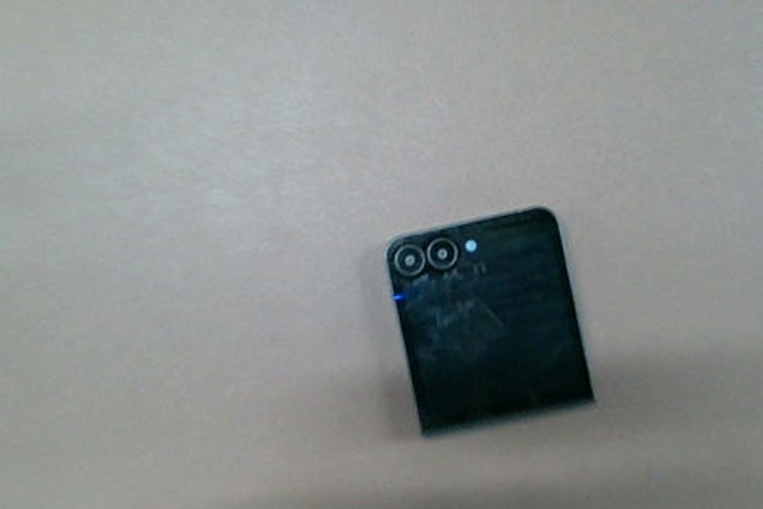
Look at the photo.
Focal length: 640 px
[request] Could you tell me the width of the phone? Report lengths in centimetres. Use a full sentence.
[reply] The estimated width of the phone is 7.1 cm.
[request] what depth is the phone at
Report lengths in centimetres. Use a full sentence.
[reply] The phone lies at roughly 26.0 cm from the camera.
